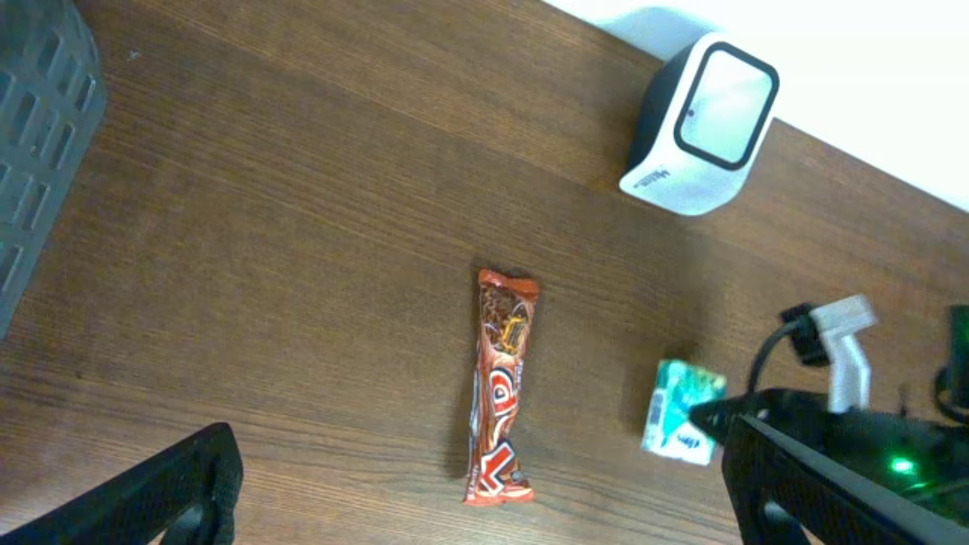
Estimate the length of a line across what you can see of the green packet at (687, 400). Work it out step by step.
Actual span ≈ 7.6 cm
Opposite edges: (675, 457), (695, 367)
Span in pixels = √((695 − 675)² + (457 − 367)²) = 92 px
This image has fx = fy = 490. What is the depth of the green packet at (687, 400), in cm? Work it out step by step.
Distance = focal length × actual span / span in pixels = 490 × 7.6 / 92 = 40.5 cm
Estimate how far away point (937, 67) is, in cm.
39.4
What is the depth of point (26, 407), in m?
0.301
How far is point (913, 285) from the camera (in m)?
0.547
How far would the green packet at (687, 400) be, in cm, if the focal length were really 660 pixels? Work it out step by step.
Distance = focal length × actual span / span in pixels = 660 × 7.6 / 92 = 54.5 cm
